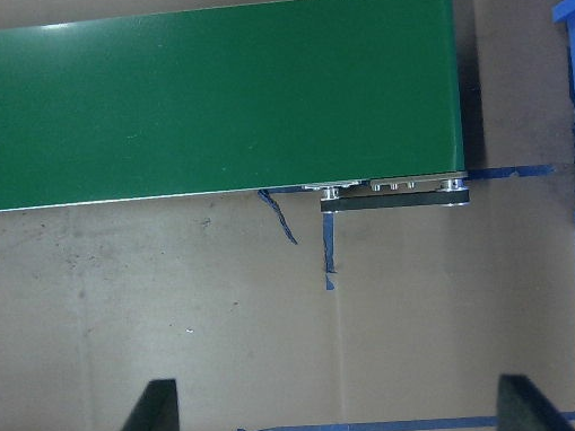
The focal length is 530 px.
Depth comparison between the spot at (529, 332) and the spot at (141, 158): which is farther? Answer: spot at (529, 332)
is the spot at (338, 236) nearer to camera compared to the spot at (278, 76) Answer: no
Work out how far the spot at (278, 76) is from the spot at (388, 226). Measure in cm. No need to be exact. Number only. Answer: 18
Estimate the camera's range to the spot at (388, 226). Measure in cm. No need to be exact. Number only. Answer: 50
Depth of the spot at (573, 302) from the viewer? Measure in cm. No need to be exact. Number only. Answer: 50
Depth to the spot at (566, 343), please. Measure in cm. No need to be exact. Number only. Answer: 50
